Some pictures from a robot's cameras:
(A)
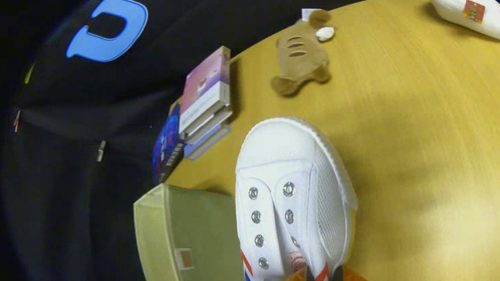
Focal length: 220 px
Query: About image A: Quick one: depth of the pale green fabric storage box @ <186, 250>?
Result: I'd estimate 0.321 m.
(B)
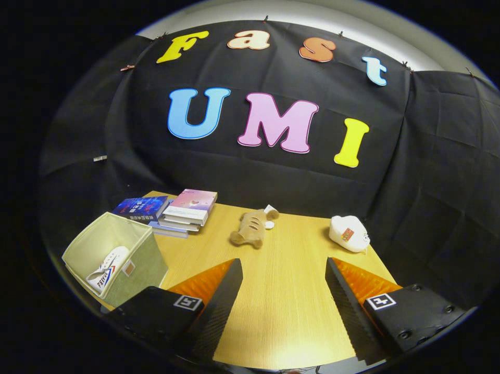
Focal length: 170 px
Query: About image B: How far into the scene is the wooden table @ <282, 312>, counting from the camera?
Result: 0.298 m, roughly.
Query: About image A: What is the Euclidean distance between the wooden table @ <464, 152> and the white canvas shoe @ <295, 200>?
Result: roughly 0.261 m
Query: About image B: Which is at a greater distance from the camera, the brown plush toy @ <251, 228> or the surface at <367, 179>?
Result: The surface at <367, 179> is more distant.
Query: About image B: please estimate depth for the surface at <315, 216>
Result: It's about 0.897 m away.
